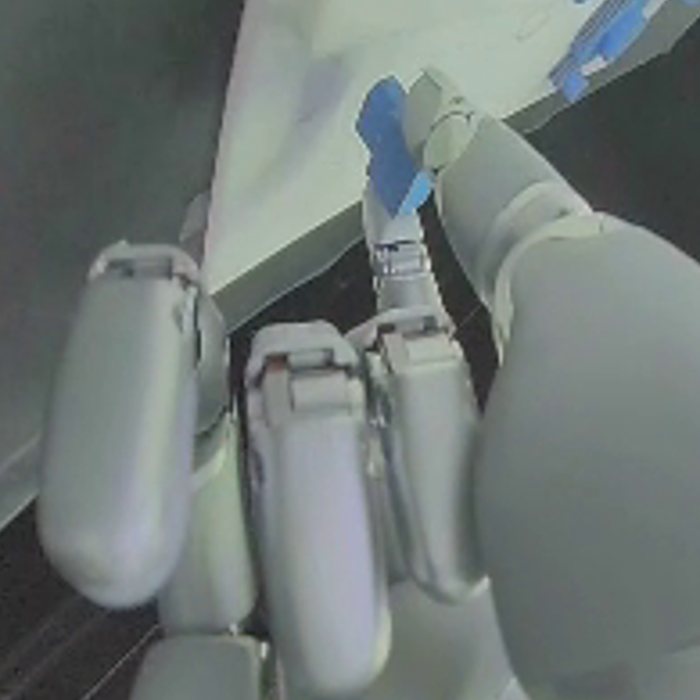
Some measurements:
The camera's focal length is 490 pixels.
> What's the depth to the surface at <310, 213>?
0.198 meters.
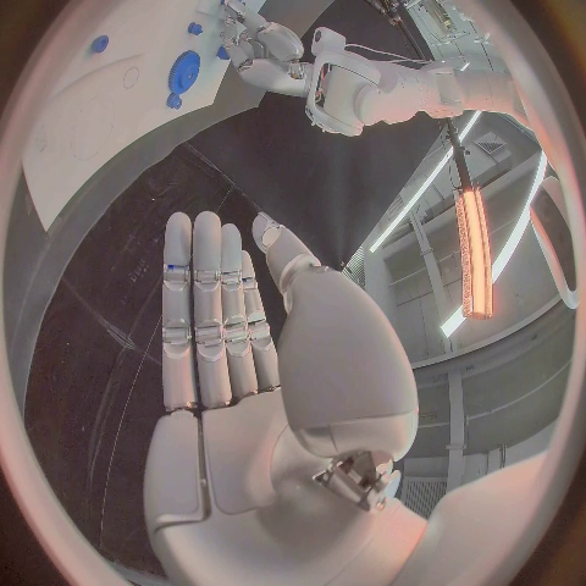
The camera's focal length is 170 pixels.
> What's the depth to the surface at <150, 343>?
0.529 meters.
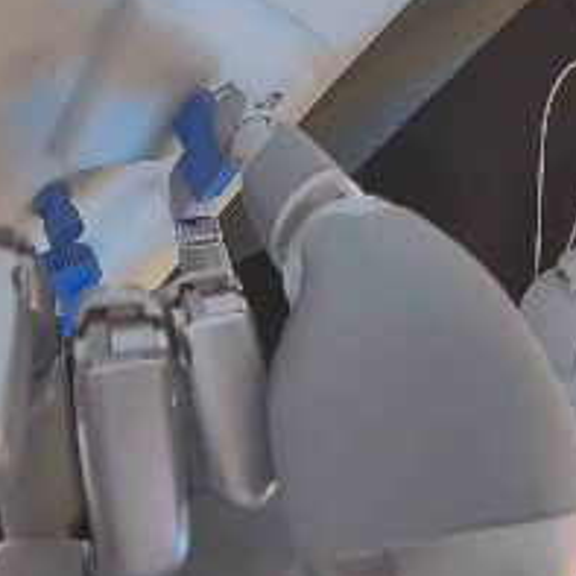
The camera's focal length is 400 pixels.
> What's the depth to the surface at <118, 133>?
0.117 meters.
